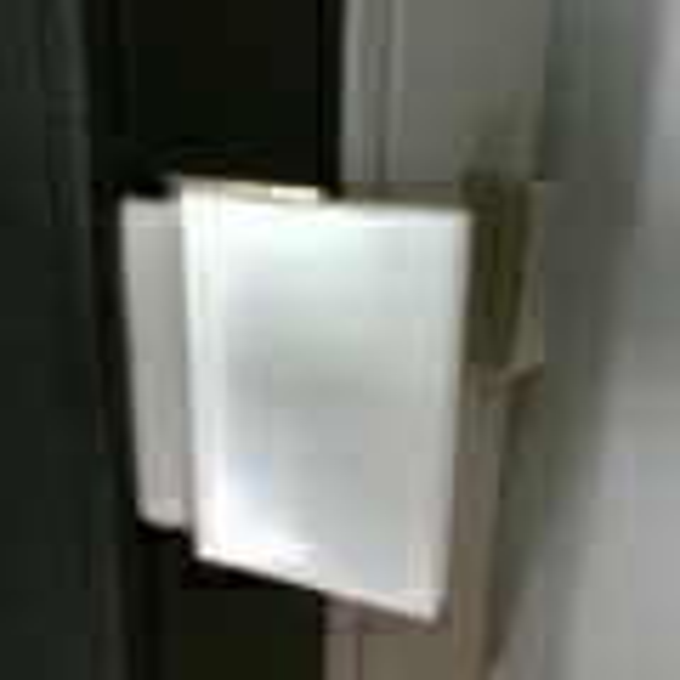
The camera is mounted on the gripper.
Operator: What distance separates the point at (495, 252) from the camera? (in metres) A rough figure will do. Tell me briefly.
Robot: The point at (495, 252) lies at roughly 0.16 m from the camera.
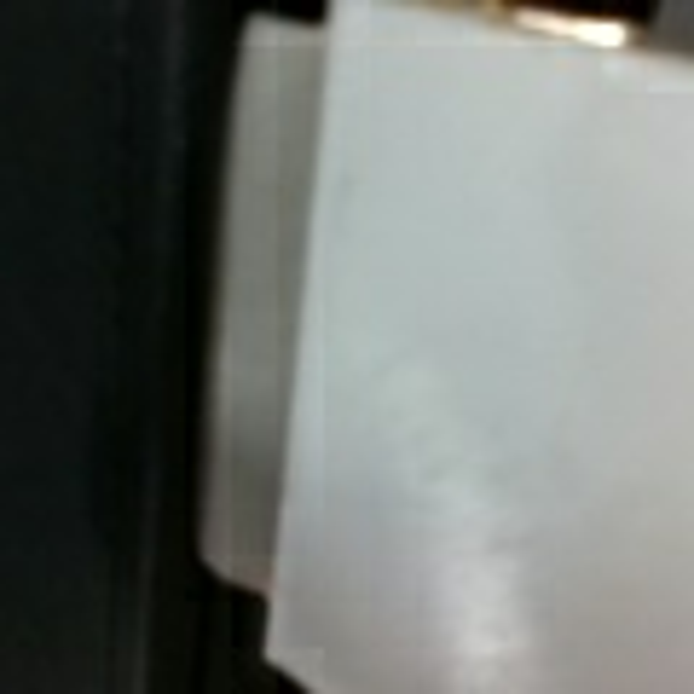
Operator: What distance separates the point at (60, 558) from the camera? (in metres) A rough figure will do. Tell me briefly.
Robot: The point at (60, 558) lies at roughly 0.08 m from the camera.
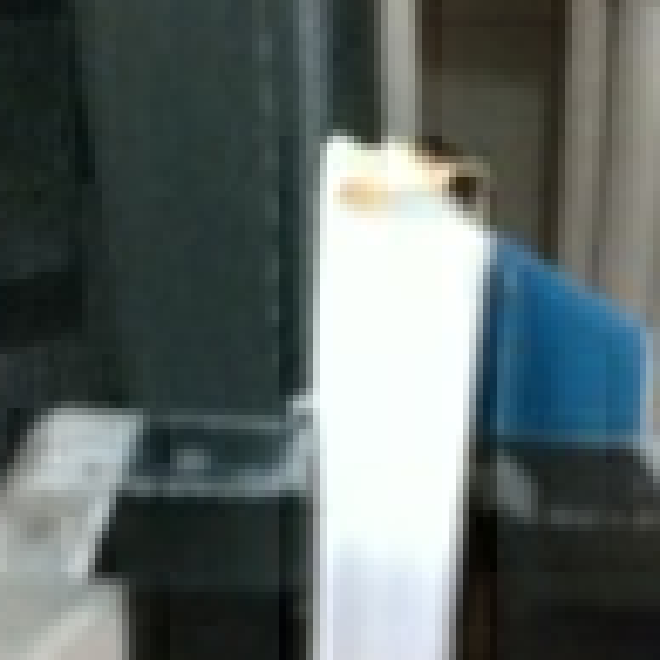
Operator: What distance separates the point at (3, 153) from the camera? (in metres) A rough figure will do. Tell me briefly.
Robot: The point at (3, 153) lies at roughly 0.35 m from the camera.
